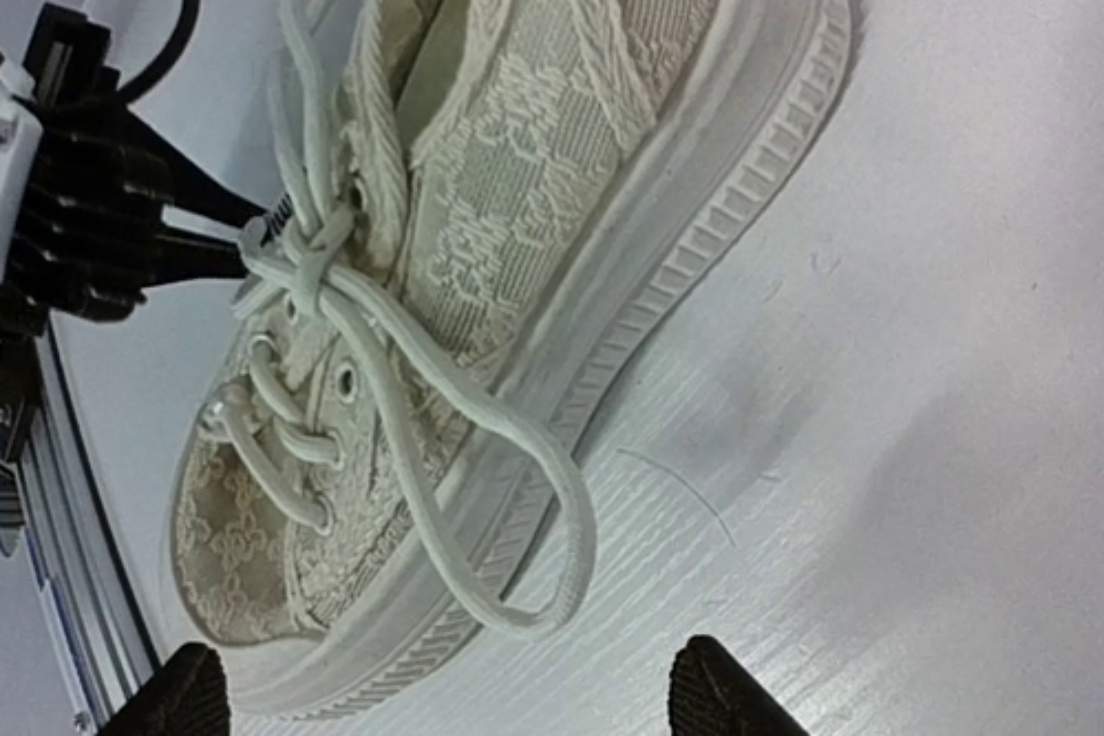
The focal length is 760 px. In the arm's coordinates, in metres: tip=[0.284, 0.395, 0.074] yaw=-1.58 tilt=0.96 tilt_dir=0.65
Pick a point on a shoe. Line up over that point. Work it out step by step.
Shoe: pixel (601, 43)
Going straight down, the gripper lands at: (693, 593)
Error right in the image: about 0.020 m, after correcting for the viewing angle (in raw pixels, the point is left of the landing spot)
Error up in the image: about 0.090 m
Image right, in the arm's axes = (cos(yaw), sin(yaw)) = (cos(-1.58), sin(-1.58)) = (-0.009, -1.000)
Image up, in the arm's axes = (-sin(yaw), cos(yaw)) = (1.000, -0.009)
Move = error right * image right + error up * image up = 0.020 * (-0.009, -1.000) + 0.090 * (1.000, -0.009) = (0.090, -0.021) m
New position = tip + move = (0.284, 0.395) + (0.090, -0.021) = (0.374, 0.374) m
Length of the move = sqrt(0.090^2 + (-0.021)^2) = 0.092 m
Lined up to begin with (within 0.02 m)? 0.092 >= 0.02, so no
